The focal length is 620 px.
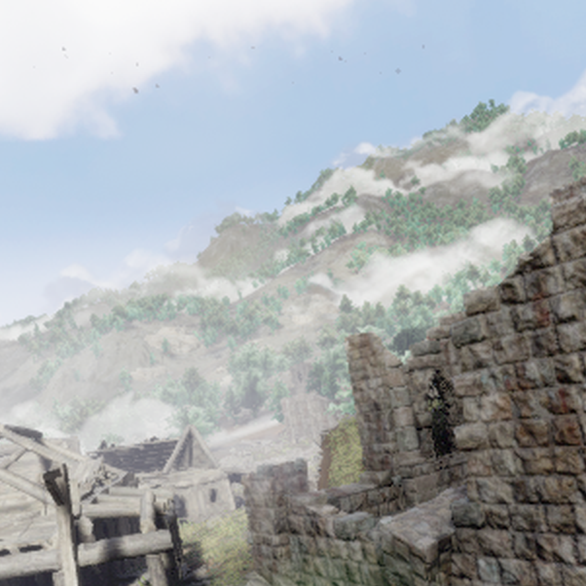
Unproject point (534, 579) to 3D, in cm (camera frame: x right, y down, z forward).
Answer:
(405, 488, 1034)

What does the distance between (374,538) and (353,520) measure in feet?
2.22

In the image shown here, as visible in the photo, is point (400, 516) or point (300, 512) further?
point (300, 512)

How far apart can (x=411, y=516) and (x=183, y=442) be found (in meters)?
33.7

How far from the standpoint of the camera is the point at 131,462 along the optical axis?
1776 inches

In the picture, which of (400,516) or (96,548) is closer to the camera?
(400,516)

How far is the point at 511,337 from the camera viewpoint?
10817 mm

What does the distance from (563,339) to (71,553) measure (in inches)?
425

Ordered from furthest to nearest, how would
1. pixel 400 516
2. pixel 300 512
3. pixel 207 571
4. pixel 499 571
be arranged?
pixel 207 571
pixel 300 512
pixel 400 516
pixel 499 571

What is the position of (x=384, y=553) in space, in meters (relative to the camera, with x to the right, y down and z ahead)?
(1.85, 5.36, 12.33)

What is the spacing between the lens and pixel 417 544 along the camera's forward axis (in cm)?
1137

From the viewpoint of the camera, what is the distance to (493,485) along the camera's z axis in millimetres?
10972

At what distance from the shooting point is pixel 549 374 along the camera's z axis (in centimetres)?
1028

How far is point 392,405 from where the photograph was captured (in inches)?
747

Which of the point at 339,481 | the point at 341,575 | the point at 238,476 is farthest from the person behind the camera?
the point at 238,476

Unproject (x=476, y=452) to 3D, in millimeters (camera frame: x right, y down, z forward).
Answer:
(3285, 2951, 11256)

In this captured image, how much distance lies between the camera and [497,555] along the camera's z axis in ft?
35.7

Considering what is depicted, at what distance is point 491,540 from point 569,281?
15.5ft

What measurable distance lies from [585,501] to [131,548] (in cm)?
1083

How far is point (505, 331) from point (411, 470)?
8578 millimetres

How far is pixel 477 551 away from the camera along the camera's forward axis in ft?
36.6

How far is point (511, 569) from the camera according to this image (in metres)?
10.7

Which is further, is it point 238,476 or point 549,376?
point 238,476
